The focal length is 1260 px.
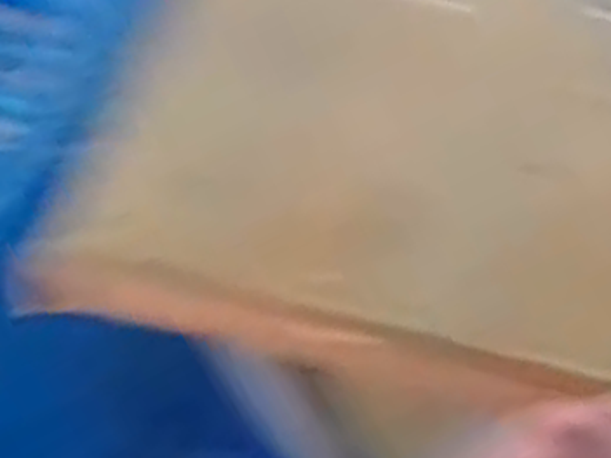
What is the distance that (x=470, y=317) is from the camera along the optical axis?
547 mm

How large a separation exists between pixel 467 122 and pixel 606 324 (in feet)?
0.400

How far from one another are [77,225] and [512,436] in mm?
253

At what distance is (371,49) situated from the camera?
0.601 meters

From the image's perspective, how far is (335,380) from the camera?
0.522 m

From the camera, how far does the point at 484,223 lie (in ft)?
1.857

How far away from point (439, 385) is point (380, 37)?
0.599 feet

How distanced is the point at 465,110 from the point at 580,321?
0.119 meters

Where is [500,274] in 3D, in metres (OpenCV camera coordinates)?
(0.086, 0.020, 0.553)

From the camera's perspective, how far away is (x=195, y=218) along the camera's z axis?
0.589 metres

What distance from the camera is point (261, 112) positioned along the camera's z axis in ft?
1.978

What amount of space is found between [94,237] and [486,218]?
0.174m

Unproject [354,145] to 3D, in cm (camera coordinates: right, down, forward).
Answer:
(2.3, -3.9, 59.8)

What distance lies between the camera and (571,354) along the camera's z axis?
0.515m

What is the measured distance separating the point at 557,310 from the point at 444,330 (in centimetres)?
5.1

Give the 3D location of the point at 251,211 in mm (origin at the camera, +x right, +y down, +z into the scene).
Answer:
(-24, -8, 592)

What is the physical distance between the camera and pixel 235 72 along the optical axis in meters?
0.608

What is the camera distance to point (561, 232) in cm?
54.7
